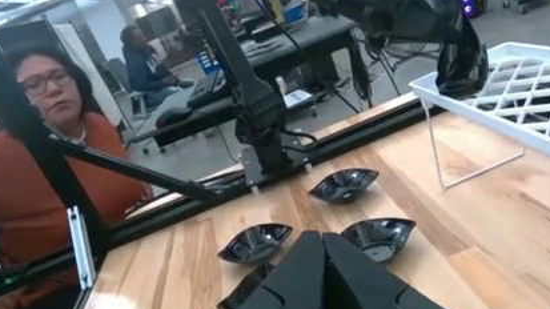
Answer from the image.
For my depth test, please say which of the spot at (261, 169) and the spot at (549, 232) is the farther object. Farther: the spot at (261, 169)
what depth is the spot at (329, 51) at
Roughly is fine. About 131 cm.
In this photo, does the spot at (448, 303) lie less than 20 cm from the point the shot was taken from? Nope.
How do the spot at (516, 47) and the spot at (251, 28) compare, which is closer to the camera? That's the spot at (516, 47).
